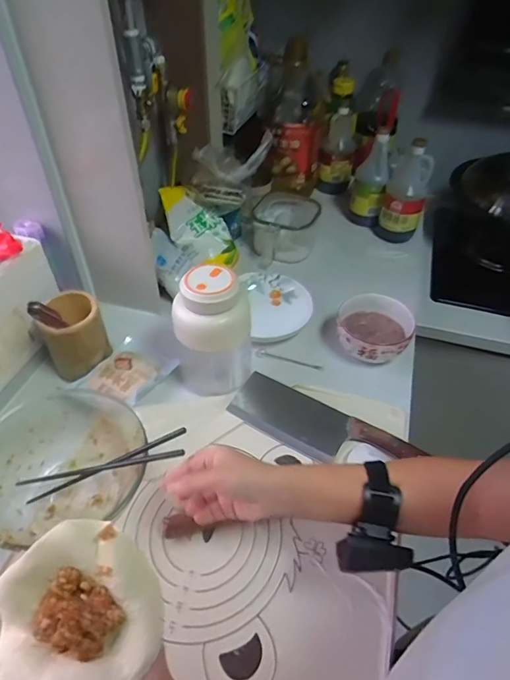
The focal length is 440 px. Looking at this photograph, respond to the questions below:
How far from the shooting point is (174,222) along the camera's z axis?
0.845 meters

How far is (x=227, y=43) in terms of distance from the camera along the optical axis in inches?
33.50

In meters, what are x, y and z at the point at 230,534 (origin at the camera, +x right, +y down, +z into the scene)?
(-0.031, 0.242, 0.553)

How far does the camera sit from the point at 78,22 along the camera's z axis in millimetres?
525

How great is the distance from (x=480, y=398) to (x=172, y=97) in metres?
0.895

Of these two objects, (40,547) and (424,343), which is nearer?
(40,547)

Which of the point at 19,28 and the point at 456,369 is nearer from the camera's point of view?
the point at 19,28

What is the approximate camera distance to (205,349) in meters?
0.624

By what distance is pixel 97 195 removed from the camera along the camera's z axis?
2.285 ft

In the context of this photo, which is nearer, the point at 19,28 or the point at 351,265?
the point at 19,28

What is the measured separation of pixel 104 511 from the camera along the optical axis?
57.7cm

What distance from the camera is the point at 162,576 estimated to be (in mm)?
523

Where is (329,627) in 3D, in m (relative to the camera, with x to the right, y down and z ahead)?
(0.082, 0.317, 0.490)

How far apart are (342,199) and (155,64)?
0.598 metres

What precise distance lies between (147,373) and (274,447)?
0.224 m

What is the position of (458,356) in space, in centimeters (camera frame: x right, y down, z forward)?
(45.5, 3.6, 99.4)

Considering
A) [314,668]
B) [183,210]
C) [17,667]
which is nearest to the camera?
[17,667]

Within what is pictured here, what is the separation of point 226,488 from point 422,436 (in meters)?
0.715

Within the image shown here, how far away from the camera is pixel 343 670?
46.3cm

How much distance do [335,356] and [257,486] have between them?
14.84 inches

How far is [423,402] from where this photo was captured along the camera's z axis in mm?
1026

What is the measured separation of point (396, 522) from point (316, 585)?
0.147m

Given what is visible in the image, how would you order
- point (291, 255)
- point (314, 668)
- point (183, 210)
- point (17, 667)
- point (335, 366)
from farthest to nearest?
1. point (291, 255)
2. point (183, 210)
3. point (335, 366)
4. point (314, 668)
5. point (17, 667)
